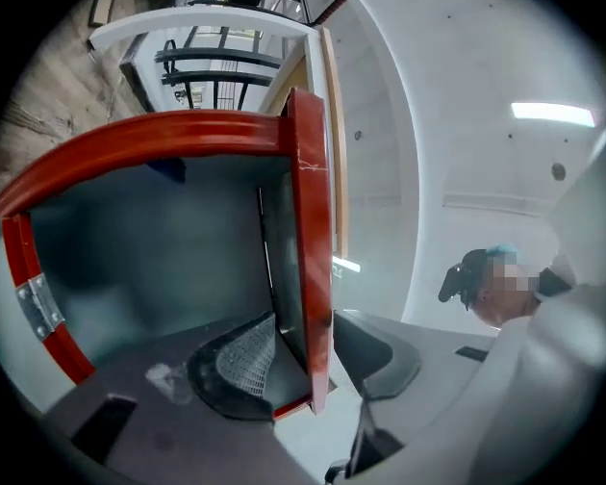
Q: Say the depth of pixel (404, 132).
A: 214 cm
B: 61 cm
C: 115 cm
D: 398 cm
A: C: 115 cm
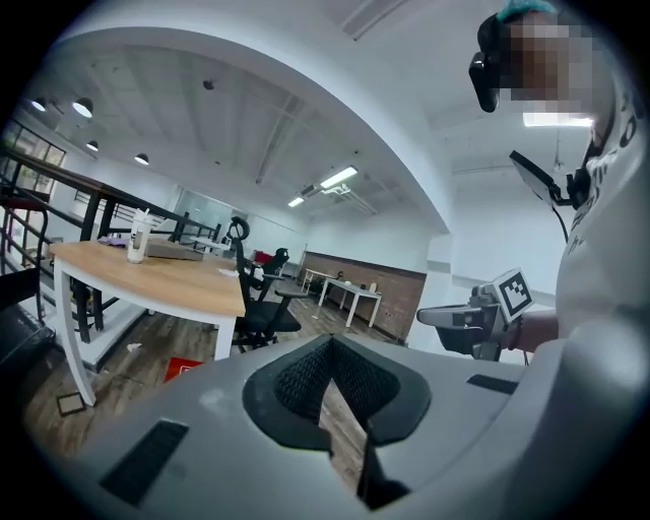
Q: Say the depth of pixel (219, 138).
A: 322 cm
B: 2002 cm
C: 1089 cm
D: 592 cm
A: A: 322 cm
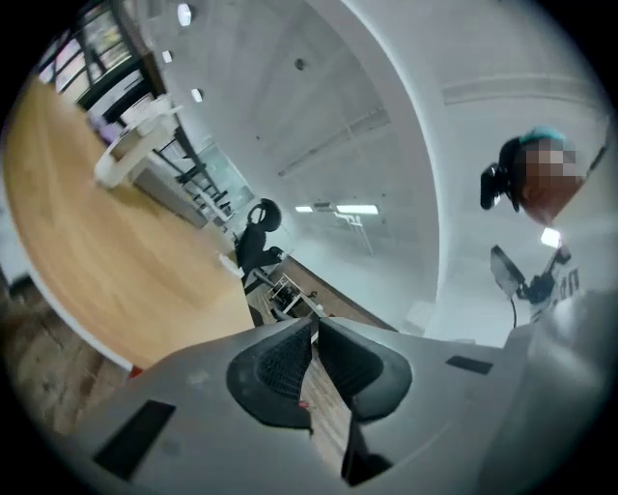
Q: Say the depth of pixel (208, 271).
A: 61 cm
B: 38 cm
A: B: 38 cm
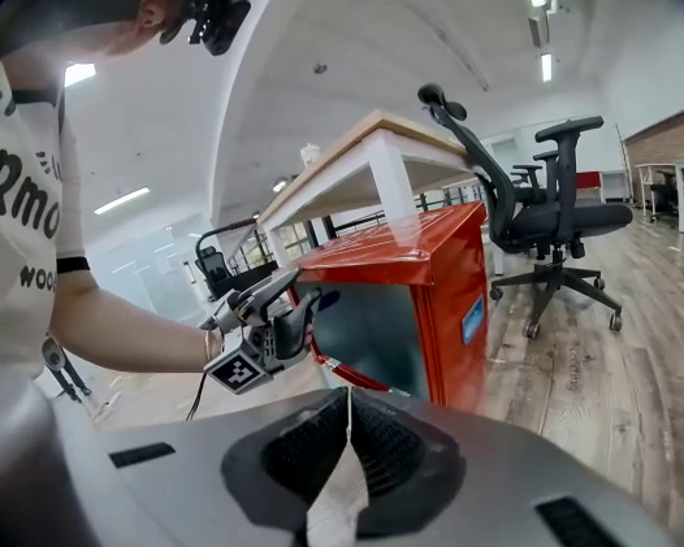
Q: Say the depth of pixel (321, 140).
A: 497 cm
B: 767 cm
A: A: 497 cm
